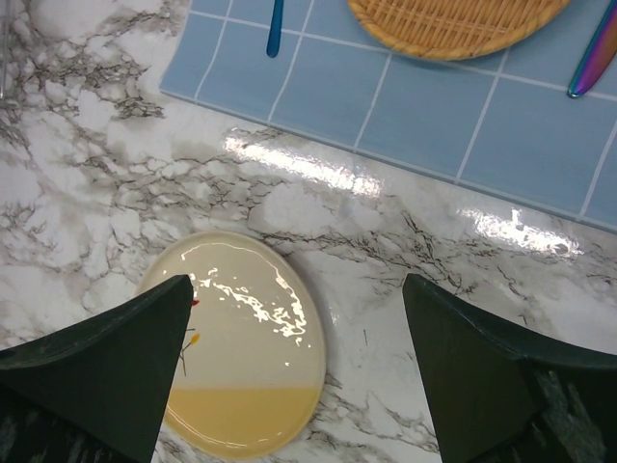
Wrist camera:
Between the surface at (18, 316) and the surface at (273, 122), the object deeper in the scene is the surface at (18, 316).
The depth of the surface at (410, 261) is 298 millimetres.
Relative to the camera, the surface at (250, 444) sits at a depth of 342 millimetres.
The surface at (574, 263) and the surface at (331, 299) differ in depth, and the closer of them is the surface at (574, 263).
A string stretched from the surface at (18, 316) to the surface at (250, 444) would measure 342 millimetres.
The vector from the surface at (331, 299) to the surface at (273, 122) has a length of 162 millimetres.
